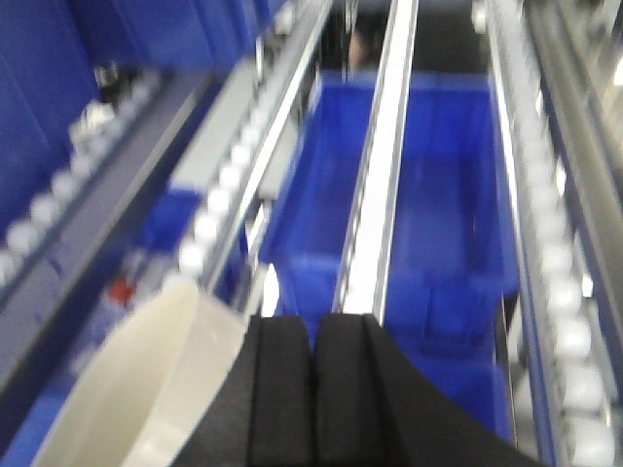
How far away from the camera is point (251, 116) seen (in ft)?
2.082

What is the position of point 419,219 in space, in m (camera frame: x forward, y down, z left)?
(0.935, 0.004, -0.210)

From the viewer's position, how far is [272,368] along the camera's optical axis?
0.092m

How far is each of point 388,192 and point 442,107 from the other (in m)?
0.596

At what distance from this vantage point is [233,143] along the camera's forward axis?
598 millimetres

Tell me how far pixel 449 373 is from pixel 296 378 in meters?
0.750

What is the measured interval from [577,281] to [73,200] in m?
0.456

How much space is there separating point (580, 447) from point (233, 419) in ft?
0.907

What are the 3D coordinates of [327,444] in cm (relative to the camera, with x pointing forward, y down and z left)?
(7.9, 3.7, -0.3)

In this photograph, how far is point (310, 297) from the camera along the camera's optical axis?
0.794m

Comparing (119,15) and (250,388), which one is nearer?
(250,388)

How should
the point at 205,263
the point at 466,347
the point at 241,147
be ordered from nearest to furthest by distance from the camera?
the point at 205,263 < the point at 241,147 < the point at 466,347

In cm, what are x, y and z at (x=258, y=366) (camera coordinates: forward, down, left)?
(9.2, 2.9, 1.0)

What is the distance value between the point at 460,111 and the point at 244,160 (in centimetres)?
57.3

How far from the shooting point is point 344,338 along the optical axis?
0.335 ft

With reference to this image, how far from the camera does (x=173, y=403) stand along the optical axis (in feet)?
0.766

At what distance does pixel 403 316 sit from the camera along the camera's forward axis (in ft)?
2.656

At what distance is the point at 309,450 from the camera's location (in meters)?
0.076

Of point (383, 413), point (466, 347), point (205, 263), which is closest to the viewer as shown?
point (383, 413)

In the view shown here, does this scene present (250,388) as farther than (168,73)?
No

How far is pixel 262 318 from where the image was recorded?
0.360ft

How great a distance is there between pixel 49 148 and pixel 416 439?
0.554 meters
